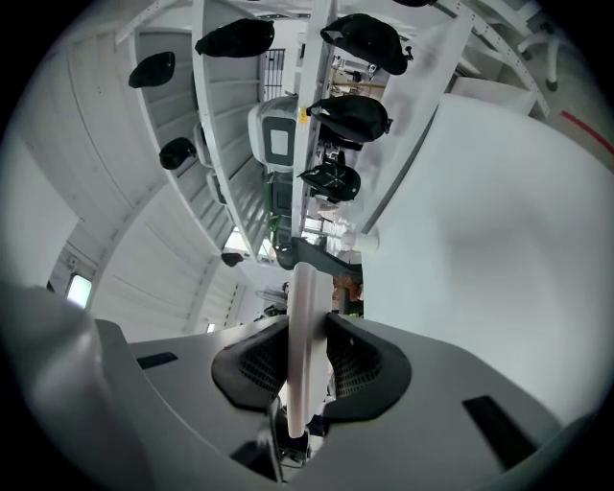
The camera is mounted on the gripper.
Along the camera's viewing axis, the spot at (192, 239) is 84 inches out.
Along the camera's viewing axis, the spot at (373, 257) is 21 inches out.
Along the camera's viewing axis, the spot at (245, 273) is 164 inches out.
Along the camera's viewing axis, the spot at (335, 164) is 21 inches out.
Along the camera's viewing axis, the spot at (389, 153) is 21 inches out.
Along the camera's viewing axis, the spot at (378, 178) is 25 inches out.
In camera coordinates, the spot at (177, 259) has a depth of 72 inches.
